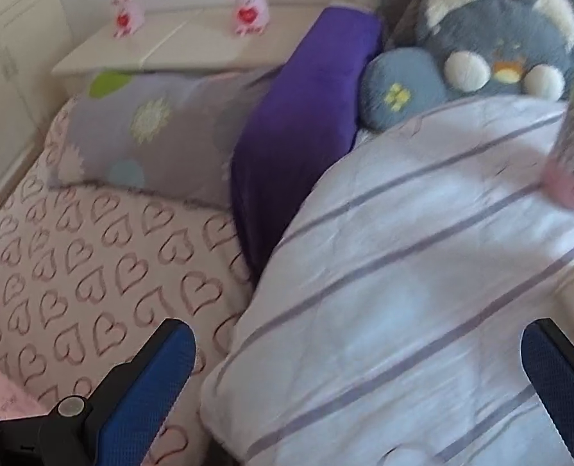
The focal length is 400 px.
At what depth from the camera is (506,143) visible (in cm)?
32.5

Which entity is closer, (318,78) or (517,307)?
(517,307)

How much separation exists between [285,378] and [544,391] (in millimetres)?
170

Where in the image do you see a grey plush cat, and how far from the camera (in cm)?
(499, 43), 68.9 cm

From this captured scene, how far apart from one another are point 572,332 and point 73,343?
0.871m

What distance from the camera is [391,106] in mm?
768

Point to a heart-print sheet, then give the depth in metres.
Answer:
(88, 261), 0.875 metres

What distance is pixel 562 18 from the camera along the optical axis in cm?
63.8

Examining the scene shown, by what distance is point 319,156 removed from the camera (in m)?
0.600

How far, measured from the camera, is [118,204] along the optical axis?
0.968 m

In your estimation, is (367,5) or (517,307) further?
(367,5)

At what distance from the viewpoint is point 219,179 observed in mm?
877

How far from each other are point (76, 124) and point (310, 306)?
1.054 metres

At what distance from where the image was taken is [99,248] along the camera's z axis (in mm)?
894

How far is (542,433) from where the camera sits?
0.178 m

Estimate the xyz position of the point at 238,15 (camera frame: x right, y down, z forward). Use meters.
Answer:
(-0.165, -0.628, 1.032)

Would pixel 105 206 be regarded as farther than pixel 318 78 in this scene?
Yes

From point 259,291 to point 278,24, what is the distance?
102.4cm

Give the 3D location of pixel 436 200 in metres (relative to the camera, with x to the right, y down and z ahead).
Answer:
(0.118, -0.026, 0.297)
